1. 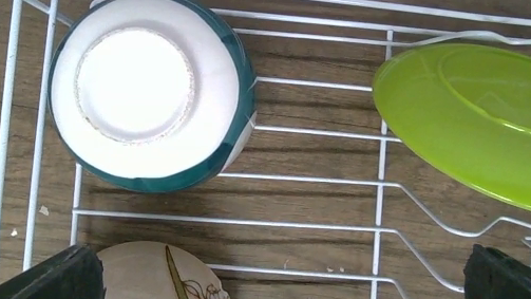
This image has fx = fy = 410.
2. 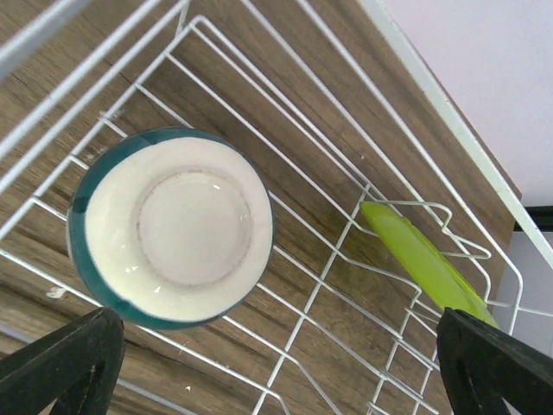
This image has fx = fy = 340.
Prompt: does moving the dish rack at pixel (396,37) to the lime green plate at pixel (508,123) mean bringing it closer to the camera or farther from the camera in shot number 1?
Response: Closer

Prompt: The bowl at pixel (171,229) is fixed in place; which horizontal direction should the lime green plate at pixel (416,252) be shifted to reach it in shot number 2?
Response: Left

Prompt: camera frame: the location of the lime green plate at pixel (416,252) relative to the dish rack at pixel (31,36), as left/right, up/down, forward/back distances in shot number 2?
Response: Right by 162 mm, down by 79 mm and forward by 117 mm

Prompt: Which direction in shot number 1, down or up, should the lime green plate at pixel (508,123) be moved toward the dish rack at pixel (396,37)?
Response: Up

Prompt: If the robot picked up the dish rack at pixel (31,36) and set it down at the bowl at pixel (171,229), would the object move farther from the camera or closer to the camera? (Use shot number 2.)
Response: Farther

